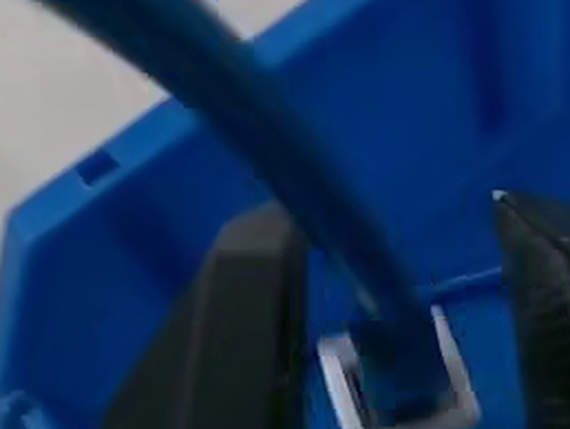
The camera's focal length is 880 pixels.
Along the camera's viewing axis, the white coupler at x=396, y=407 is 10.4 centimetres out.
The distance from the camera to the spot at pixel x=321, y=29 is 17.0 centimetres.
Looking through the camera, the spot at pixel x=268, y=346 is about 6.9 centimetres away.
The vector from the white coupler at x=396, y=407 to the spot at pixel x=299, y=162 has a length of 4.5 centimetres.
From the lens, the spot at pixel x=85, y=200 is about 16.3 centimetres away.
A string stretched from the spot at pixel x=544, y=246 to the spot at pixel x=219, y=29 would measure 3.8 centimetres.
